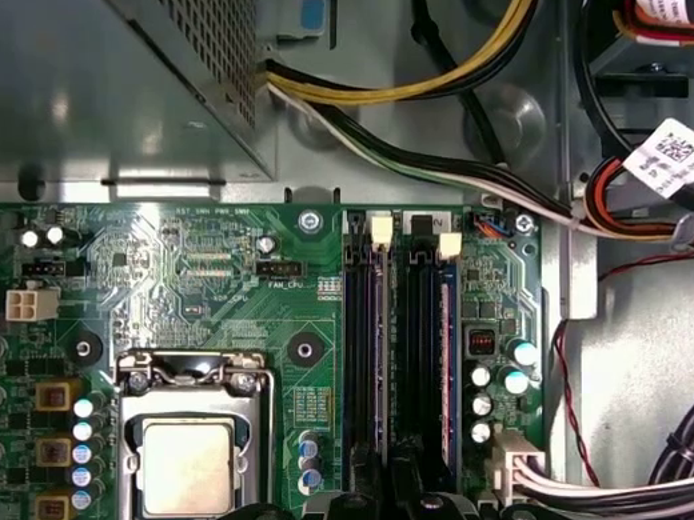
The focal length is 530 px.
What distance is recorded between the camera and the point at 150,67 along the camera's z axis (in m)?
0.08

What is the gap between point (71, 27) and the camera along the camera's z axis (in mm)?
66

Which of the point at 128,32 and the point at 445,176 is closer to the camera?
the point at 128,32

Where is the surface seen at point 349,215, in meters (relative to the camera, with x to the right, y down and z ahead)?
(0.001, -0.015, 0.179)

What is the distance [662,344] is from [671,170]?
0.11 m

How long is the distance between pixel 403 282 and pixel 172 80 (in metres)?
0.10

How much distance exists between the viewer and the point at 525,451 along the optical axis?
0.16 meters

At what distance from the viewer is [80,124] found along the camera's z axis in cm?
11.5

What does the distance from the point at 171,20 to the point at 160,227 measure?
0.365 feet

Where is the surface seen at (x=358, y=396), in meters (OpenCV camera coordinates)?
(0.004, 0.043, 0.169)

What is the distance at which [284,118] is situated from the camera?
19.2cm

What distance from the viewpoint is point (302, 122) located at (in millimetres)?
192

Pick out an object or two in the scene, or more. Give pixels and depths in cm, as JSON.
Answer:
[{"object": "square silver CPU", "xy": [186, 468], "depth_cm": 17.4}, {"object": "green motherboard", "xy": [196, 272], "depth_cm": 18.1}]

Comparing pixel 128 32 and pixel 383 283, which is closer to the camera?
pixel 128 32

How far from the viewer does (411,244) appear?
16.5 centimetres

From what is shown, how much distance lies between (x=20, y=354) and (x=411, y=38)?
177 millimetres

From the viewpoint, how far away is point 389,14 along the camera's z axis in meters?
0.19

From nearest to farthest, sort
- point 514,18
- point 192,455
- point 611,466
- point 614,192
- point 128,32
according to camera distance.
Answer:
point 128,32 < point 514,18 < point 614,192 < point 192,455 < point 611,466
